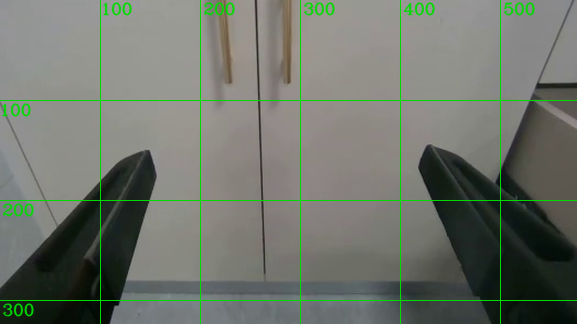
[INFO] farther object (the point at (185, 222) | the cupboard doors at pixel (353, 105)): the point at (185, 222)
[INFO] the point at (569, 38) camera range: 52.1 centimetres
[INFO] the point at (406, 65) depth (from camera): 52.8 centimetres
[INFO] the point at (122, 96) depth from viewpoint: 53.0 centimetres
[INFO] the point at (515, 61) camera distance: 53.3 centimetres
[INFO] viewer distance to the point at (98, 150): 58.0 centimetres
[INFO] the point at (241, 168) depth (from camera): 61.7 centimetres
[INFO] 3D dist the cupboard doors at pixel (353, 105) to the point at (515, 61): 23.3 centimetres
